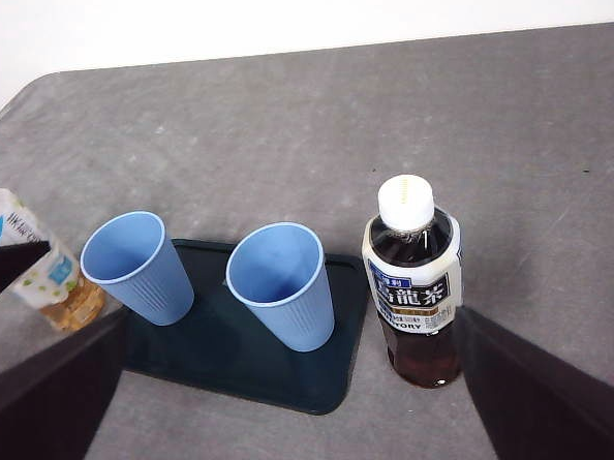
sideways + vertical offset from gripper axis to the dark tray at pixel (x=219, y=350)
(Unit: centimetres) Count right and up as positive.
-7.0, -21.9
Could you estimate how far the bottle at pixel (x=410, y=248) is from the fingertips of the gripper (centimetres)?
16.4
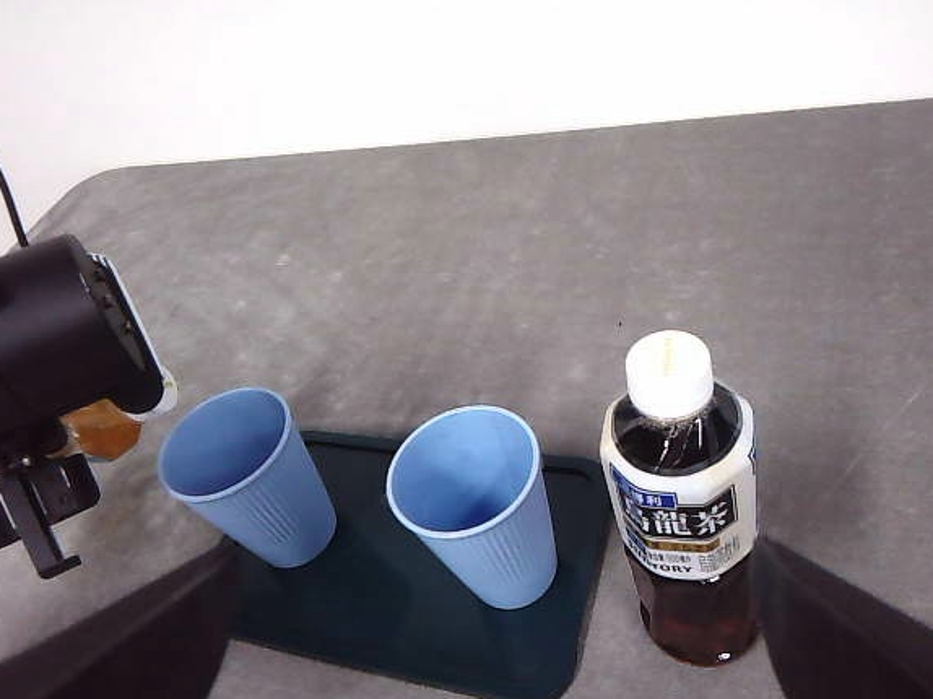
Could you estimate how far the blue cup at pixel (x=234, y=462) is from the fingertips of the gripper (centimetres)?
39.0
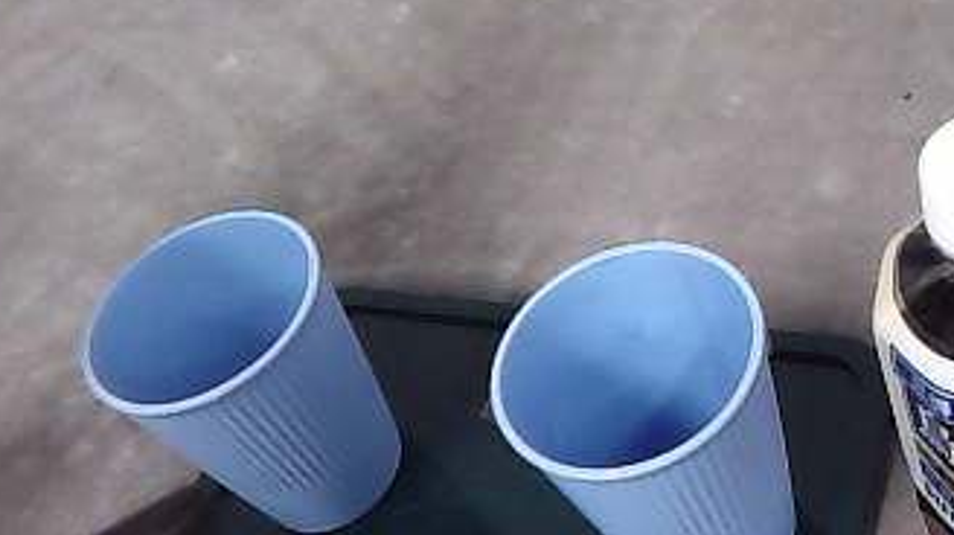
Could you estimate how far the blue cup at pixel (x=222, y=344) is from the fingertips of the gripper (centimetres)?
39.0
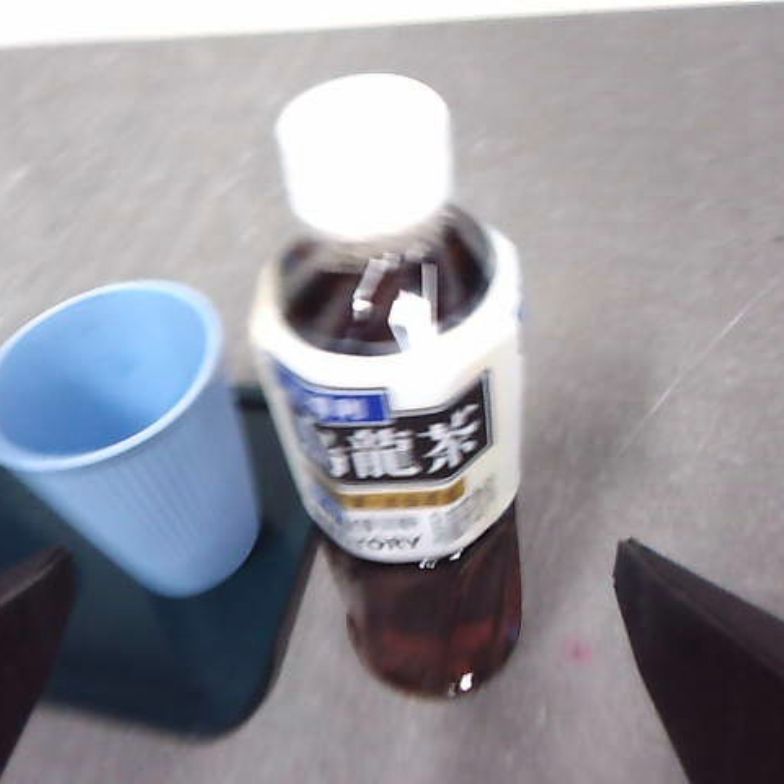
Could you estimate how far the blue cup at pixel (x=103, y=404) is from the fingertips of the gripper (centimetres)?
19.7
